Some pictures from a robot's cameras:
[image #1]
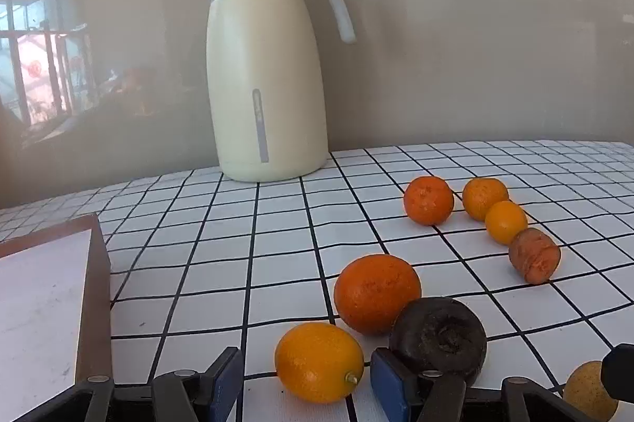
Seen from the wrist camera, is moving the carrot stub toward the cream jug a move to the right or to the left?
left
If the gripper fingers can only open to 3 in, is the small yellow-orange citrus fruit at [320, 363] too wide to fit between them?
No.
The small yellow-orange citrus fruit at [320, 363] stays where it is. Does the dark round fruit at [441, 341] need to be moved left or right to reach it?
left
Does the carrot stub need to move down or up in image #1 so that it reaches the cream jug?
up
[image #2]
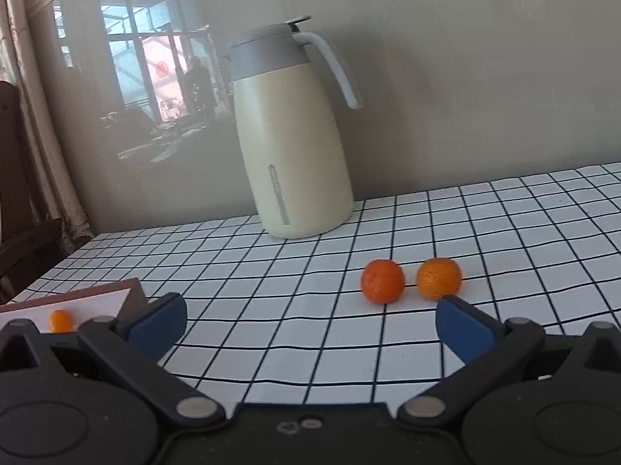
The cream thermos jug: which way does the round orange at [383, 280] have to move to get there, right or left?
left
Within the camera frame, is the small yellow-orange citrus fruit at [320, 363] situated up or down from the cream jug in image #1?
down
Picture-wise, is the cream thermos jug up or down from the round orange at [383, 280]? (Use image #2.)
up
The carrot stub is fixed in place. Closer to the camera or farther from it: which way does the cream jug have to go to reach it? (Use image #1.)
closer
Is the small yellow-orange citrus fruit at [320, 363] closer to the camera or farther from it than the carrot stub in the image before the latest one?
closer
